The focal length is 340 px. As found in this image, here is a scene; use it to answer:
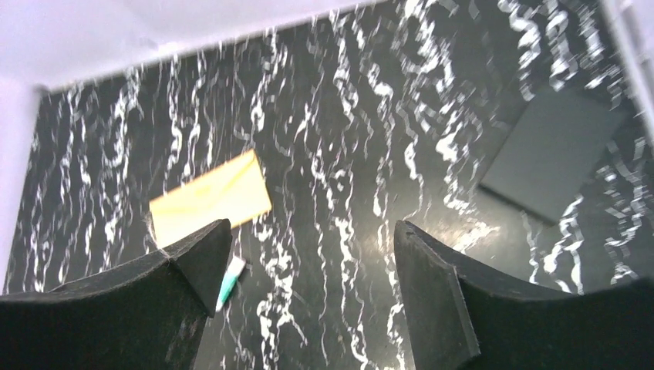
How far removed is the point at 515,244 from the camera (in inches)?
16.63

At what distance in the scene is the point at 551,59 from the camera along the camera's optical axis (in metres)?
0.467

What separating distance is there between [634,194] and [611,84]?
15.0 cm

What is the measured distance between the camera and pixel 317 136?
54.2 cm

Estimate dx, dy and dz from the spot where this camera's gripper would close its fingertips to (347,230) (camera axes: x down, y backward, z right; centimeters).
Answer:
(4.4, -34.0, 3.7)

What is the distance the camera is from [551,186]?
40.4 cm

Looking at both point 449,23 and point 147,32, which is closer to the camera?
point 449,23

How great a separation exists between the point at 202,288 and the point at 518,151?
1.416 ft

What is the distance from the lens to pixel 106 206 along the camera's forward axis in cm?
63.3

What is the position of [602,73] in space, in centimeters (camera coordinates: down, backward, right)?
(-15.4, -44.4, 36.9)

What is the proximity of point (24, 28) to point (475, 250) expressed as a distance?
2.883ft

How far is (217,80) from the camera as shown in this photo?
2.078 ft

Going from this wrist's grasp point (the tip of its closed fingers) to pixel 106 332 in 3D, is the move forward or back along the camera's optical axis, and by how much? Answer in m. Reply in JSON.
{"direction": "back", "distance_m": 0.085}

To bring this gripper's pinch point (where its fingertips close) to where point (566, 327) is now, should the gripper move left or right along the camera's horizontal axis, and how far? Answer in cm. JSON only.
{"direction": "right", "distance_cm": 4.3}

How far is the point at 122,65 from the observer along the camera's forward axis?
0.716 meters

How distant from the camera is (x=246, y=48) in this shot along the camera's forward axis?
0.633 meters

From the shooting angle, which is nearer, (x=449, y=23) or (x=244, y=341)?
(x=244, y=341)

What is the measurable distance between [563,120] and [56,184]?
0.908 m

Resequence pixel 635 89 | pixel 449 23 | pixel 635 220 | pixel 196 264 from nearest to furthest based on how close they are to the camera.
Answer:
1. pixel 196 264
2. pixel 635 220
3. pixel 635 89
4. pixel 449 23

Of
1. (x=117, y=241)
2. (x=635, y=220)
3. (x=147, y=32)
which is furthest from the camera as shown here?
(x=147, y=32)

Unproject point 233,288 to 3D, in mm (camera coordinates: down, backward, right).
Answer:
(156, -517, -146)

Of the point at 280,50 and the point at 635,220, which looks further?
the point at 280,50

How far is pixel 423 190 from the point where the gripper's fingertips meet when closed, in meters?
0.354

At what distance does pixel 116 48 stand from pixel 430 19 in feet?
2.043

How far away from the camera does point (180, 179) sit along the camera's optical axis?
0.599 metres

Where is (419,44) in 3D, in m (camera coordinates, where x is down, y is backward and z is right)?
(-0.231, -0.532, 0.146)

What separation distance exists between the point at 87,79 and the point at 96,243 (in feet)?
1.263
